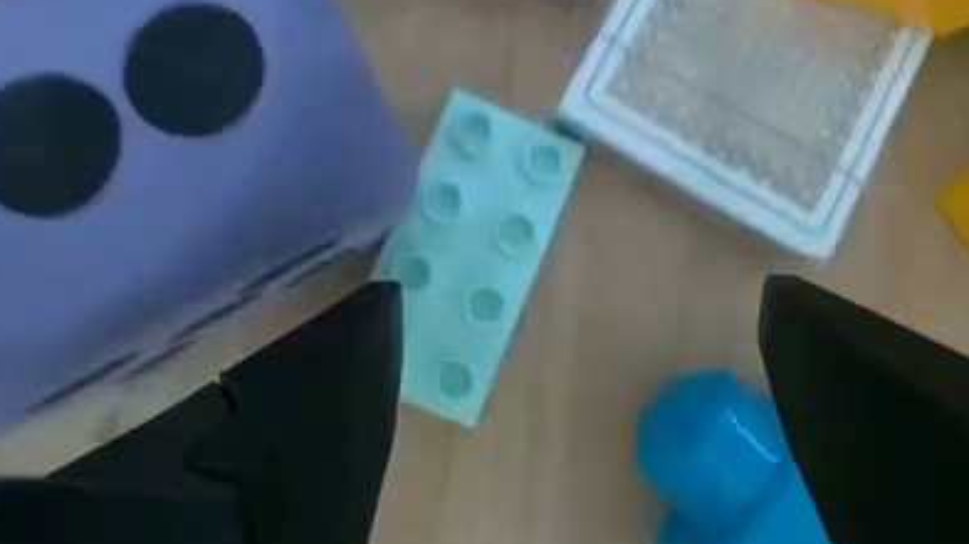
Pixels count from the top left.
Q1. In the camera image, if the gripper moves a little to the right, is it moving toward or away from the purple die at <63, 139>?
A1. away from

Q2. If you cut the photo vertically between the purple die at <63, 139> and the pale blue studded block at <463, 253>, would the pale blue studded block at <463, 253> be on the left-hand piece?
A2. no

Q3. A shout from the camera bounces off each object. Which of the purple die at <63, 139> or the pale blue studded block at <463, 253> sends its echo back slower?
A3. the pale blue studded block

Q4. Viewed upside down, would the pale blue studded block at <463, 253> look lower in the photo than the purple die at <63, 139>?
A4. no

